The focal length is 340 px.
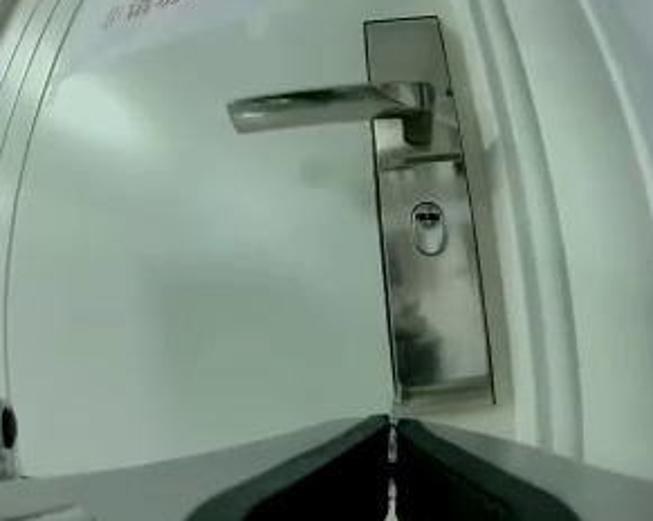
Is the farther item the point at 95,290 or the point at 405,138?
the point at 95,290

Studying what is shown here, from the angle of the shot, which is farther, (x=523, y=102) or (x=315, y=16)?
(x=315, y=16)

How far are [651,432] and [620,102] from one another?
0.224 meters

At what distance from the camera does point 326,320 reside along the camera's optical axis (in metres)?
0.247

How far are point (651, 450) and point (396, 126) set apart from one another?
0.286 meters

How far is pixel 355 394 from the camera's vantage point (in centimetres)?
23.3

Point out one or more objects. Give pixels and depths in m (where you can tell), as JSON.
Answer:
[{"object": "key", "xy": [391, 448]}, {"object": "keyhole", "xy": [425, 225], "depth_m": 0.226}]

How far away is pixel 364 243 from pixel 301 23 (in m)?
0.225

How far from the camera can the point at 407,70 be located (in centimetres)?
25.2

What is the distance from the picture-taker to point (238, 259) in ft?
0.888

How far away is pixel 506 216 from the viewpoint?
203mm

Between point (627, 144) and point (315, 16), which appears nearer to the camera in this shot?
point (627, 144)

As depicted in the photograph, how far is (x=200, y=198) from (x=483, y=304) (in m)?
0.239

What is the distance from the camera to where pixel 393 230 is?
232mm

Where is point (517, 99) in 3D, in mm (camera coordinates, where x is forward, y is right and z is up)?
(202, 131, 117)

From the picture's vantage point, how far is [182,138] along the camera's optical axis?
303 mm

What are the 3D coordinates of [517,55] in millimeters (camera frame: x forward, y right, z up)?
(206, 138, 159)

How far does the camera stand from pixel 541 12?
0.649 feet
